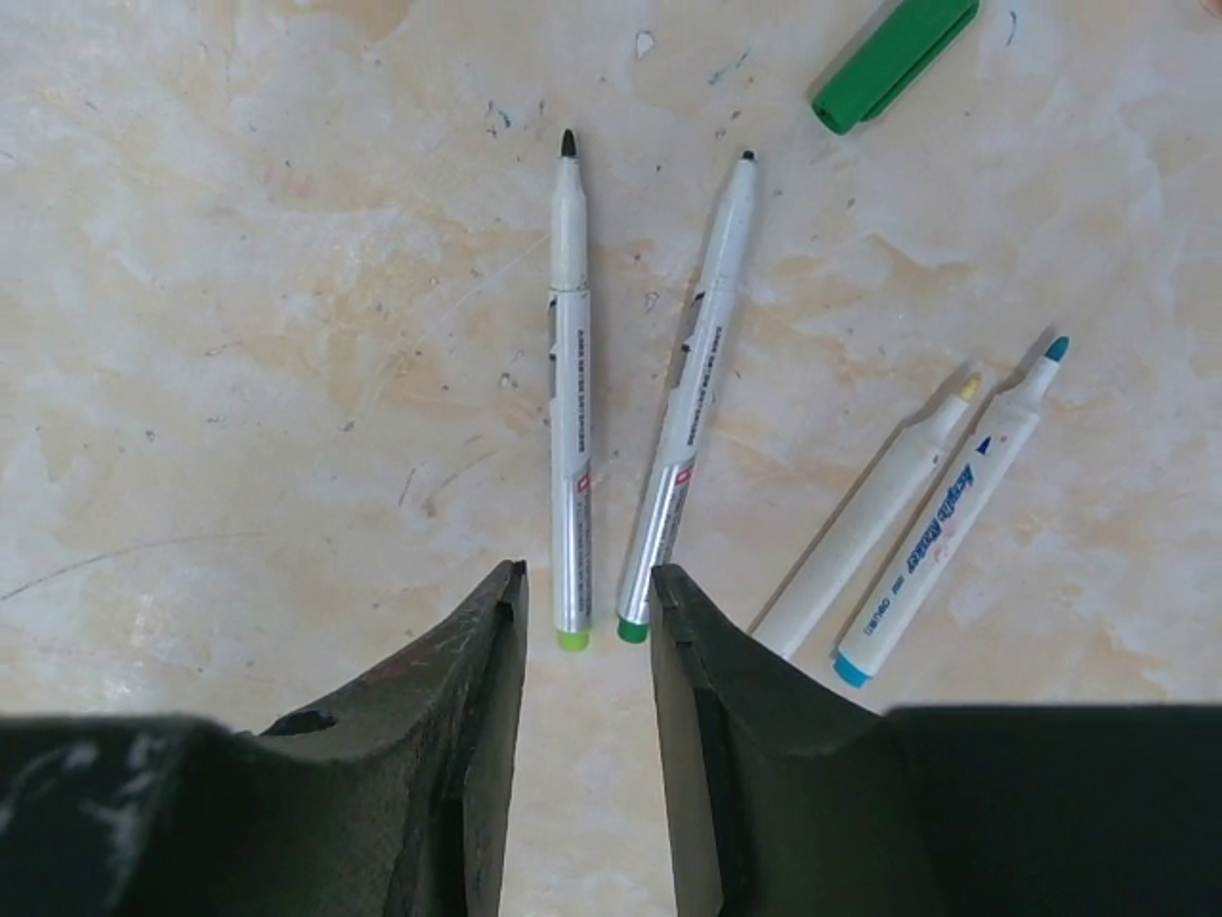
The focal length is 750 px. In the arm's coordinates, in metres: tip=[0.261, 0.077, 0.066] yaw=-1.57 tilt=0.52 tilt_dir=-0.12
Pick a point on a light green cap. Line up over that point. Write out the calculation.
Light green cap: pixel (569, 640)
Where the gripper would land: (582, 479)
Offset right in the picture ≈ -0.004 m
Offset up in the picture ≈ -0.049 m
Picture right, in the arm's axes = (cos(yaw), sin(yaw)) = (cos(-1.57), sin(-1.57)) = (0.001, -1.000)
Picture up, in the arm's axes = (-sin(yaw), cos(yaw)) = (1.000, 0.001)
Move = offset right × picture right + offset up × picture up = -0.004 × (0.001, -1.000) + (-0.049) × (1.000, 0.001) = (-0.049, 0.004) m
Target = tip + move = (0.261, 0.077) + (-0.049, 0.004) = (0.212, 0.081) m
Distance to move = √((-0.049)² + 0.004²) = 0.049 m
Lined up to begin with (within 0.02 m)? 0.049 ≥ 0.02, so no
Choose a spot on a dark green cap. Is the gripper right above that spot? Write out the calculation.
Dark green cap: pixel (923, 27)
Where the gripper would land: (582, 479)
Offset right in the picture ≈ 0.072 m
Offset up in the picture ≈ 0.104 m
Picture right, in the arm's axes = (cos(yaw), sin(yaw)) = (cos(-1.57), sin(-1.57)) = (0.001, -1.000)
Picture up, in the arm's axes = (-sin(yaw), cos(yaw)) = (1.000, 0.001)
Move = offset right × picture right + offset up × picture up = 0.072 × (0.001, -1.000) + 0.104 × (1.000, 0.001) = (0.104, -0.072) m
Target = tip + move = (0.261, 0.077) + (0.104, -0.072) = (0.365, 0.005) m
Distance to move = √(0.104² + (-0.072)²) = 0.126 m
Lined up (within 0.02 m)? 0.126 ≥ 0.02, so no
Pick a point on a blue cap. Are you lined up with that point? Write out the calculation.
Blue cap: pixel (846, 669)
Where the gripper would land: (582, 479)
Offset right in the picture ≈ 0.078 m
Offset up in the picture ≈ -0.061 m
Picture right, in the arm's axes = (cos(yaw), sin(yaw)) = (cos(-1.57), sin(-1.57)) = (0.001, -1.000)
Picture up, in the arm's axes = (-sin(yaw), cos(yaw)) = (1.000, 0.001)
Move = offset right × picture right + offset up × picture up = 0.078 × (0.001, -1.000) + (-0.061) × (1.000, 0.001) = (-0.061, -0.078) m
Target = tip + move = (0.261, 0.077) + (-0.061, -0.078) = (0.200, -0.001) m
Distance to move = √((-0.061)² + (-0.078)²) = 0.099 m
Lined up (within 0.02 m)? 0.099 ≥ 0.02, so no
